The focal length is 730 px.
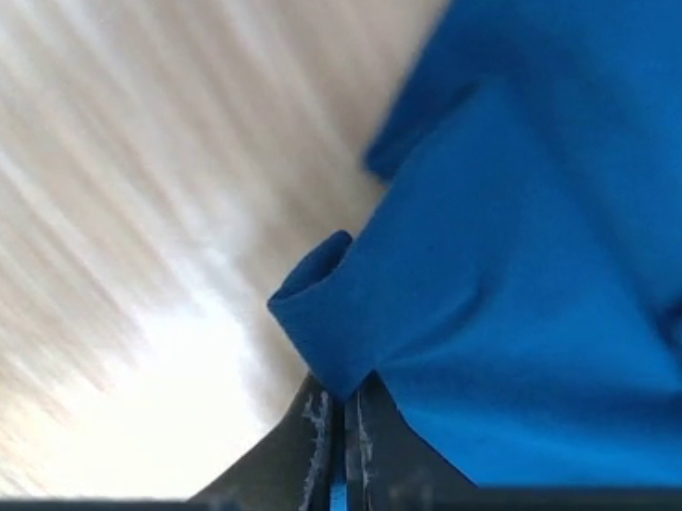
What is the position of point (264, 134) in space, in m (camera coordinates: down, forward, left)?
(-0.028, 0.174, 0.018)

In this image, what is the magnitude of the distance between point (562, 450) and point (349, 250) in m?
0.10

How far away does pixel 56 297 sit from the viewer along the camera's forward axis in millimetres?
186

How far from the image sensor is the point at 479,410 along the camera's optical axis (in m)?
0.21

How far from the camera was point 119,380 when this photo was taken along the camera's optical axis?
199 millimetres

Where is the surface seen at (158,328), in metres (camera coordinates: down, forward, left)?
(0.020, 0.194, 0.048)

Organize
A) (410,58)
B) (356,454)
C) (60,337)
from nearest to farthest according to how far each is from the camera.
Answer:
1. (356,454)
2. (410,58)
3. (60,337)

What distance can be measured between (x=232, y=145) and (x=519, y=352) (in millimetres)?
98

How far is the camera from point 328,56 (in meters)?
0.17

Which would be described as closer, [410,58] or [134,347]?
[410,58]

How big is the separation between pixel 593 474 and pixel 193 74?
169mm

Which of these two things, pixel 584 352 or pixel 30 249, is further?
pixel 584 352

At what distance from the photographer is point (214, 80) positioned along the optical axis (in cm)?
16.7

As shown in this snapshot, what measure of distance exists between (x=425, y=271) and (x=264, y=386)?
0.06m

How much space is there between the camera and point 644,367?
8.38 inches

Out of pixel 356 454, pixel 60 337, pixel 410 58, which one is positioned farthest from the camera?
pixel 60 337

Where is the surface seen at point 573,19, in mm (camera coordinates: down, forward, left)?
(-55, 170, -54)

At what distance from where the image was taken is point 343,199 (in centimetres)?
18.4

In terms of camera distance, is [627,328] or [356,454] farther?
[627,328]

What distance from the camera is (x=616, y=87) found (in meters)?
0.18

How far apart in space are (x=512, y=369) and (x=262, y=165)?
9.2 cm

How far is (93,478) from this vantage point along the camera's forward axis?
0.21 meters

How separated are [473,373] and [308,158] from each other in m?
0.08
